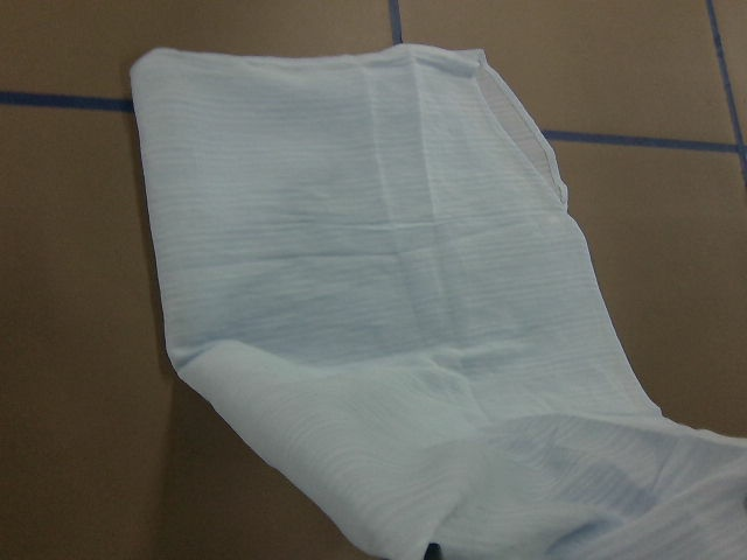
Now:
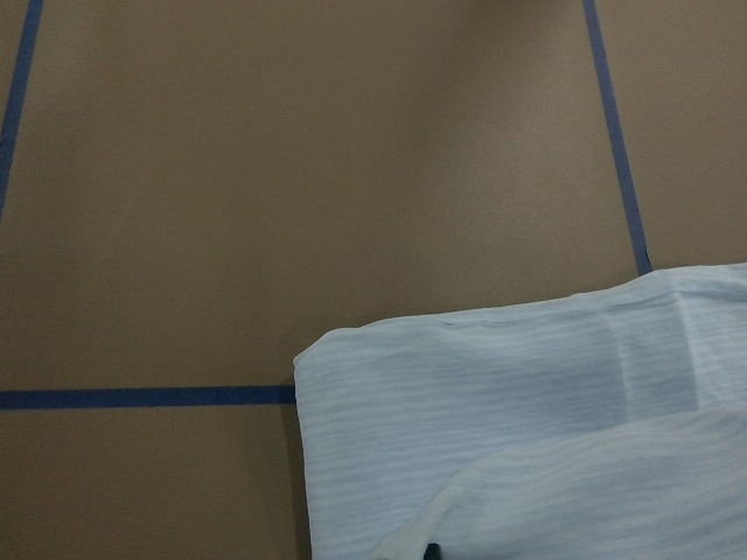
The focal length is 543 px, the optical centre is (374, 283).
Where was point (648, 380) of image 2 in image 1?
[389, 113]
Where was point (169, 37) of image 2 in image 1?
out of view
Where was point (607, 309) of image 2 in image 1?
[365, 65]
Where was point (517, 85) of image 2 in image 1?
out of view
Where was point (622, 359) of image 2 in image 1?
[373, 99]
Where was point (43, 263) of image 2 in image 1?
out of view
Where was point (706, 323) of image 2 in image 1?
[433, 81]
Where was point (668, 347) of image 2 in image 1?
[405, 93]
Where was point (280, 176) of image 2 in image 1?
out of view
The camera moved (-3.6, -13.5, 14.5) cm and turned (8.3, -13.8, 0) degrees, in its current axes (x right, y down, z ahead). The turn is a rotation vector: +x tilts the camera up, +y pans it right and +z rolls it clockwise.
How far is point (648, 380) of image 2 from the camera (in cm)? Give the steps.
Same point in image 1: (389, 113)
Lens distortion: small
Corrected for the turn = (389, 113) rotated by (-8.3, 13.8, 0) degrees = (521, 192)
Disparity in y = 192 − 380 = -188 px
Pixels from centre = 192 − 283 = -91 px
Depth = (focal length × move down − pixels from centre × move ahead) / disparity = (543 × (-13.5) − (-91) × 14.5) / (-188) = (-7330.5 − (-1319.5)) / (-188) = -6011 / (-188) = 32.0 cm
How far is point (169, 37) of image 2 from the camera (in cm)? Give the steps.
Same point in image 1: out of view, so can't triangulate
Depth by eye ≈ 36.9 cm
